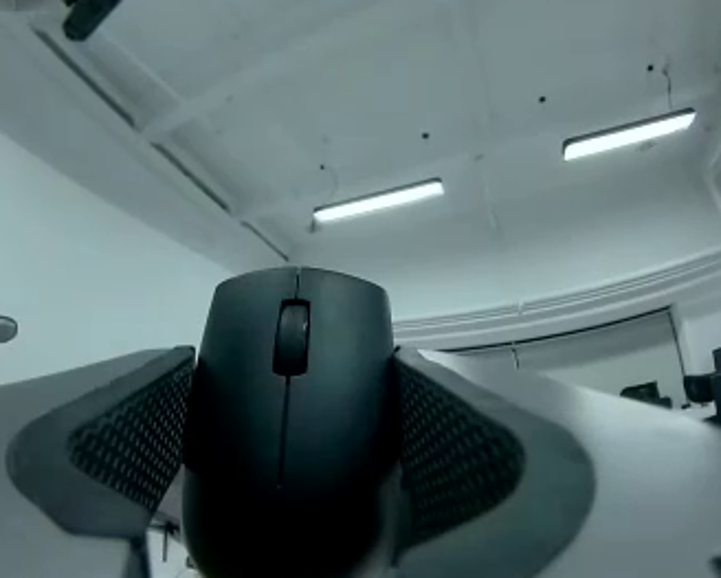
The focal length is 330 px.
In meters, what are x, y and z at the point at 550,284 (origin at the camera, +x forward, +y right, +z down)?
(3.481, 2.006, 0.037)

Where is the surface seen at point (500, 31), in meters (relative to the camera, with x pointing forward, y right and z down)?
(1.883, 1.104, -1.733)

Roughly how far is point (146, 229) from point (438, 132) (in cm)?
277.9

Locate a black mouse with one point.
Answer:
(291, 436)

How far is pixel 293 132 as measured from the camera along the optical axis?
273.6 cm

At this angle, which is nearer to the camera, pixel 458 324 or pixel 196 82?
pixel 196 82

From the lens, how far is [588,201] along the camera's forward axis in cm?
342.2

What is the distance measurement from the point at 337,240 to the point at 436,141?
2086mm

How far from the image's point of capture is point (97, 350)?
1.992 m

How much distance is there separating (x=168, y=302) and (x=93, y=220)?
3.139ft

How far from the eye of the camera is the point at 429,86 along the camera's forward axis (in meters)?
2.331

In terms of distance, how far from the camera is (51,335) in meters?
1.669

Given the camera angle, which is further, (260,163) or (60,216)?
(260,163)

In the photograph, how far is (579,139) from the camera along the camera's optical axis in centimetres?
217.6

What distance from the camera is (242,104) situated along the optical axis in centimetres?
237.6

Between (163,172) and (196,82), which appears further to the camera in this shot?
(163,172)

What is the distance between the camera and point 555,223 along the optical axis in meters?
3.552

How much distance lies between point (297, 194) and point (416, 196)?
1.359m
